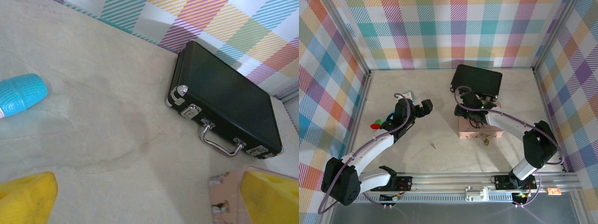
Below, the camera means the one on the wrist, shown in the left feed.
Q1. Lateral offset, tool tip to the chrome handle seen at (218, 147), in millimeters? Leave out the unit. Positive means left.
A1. -158

